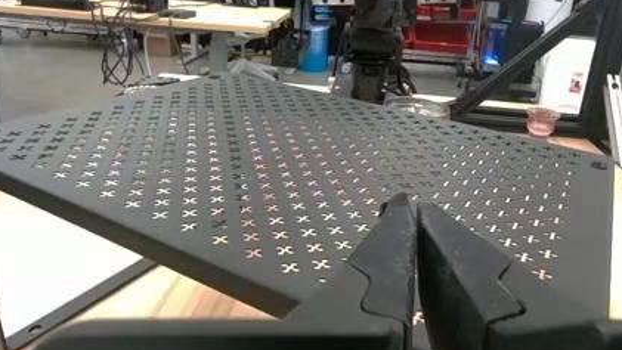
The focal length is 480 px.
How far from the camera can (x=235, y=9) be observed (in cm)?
256.5

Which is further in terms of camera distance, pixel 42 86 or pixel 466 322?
pixel 42 86

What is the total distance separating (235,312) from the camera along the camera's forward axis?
0.357m

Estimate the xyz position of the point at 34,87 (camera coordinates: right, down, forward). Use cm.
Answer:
(-177.9, -57.4, 331.4)

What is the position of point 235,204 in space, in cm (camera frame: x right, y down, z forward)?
(-3.1, 1.2, 20.9)

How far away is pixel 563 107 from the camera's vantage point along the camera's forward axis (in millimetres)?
813

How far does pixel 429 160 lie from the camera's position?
258 mm

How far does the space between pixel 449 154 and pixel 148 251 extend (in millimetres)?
163

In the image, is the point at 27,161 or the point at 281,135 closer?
the point at 27,161

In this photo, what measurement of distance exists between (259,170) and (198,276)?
6.9cm

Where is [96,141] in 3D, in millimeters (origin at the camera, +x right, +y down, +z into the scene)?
(-110, -18, 262)

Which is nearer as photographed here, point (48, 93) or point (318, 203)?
point (318, 203)

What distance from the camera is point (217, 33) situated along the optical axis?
2377 mm

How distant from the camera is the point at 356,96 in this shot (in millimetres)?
740

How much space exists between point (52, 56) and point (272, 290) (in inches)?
175.23

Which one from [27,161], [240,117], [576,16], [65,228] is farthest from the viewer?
[576,16]

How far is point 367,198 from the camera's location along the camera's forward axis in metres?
0.218

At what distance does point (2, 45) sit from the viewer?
4253 millimetres

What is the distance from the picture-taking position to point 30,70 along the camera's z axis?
3686mm

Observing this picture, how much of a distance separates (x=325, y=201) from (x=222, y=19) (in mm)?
2207

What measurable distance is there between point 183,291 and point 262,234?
20.5 centimetres

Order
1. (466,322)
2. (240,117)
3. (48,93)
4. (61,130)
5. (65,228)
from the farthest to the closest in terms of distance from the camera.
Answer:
1. (48,93)
2. (65,228)
3. (240,117)
4. (61,130)
5. (466,322)

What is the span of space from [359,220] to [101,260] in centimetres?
27.2
